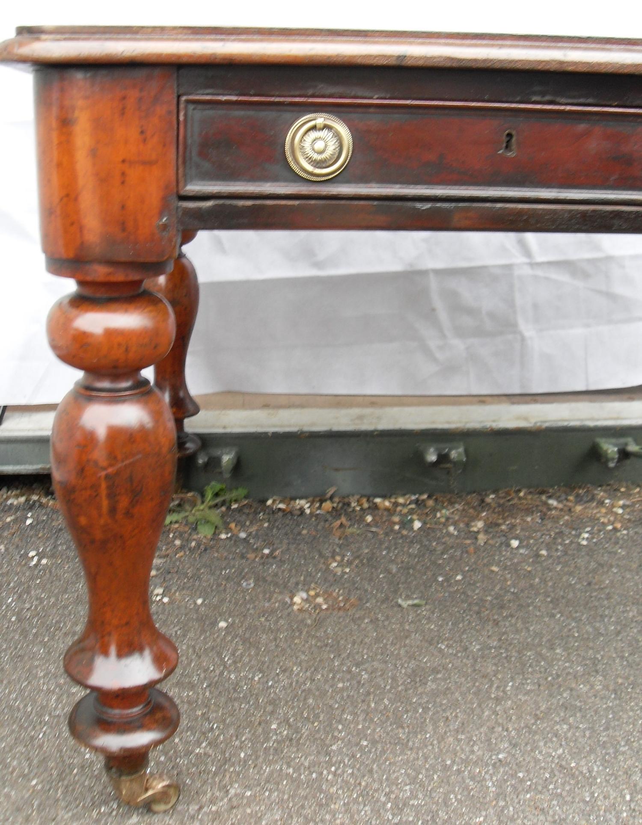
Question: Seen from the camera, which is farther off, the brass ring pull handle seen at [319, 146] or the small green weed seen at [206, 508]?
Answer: the small green weed

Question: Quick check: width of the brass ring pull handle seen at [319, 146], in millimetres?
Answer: That'd be about 61mm.

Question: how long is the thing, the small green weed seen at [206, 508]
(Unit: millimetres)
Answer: About 129mm, I think.

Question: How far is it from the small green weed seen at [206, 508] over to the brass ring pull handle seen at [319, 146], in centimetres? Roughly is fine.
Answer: My estimate is 93cm.

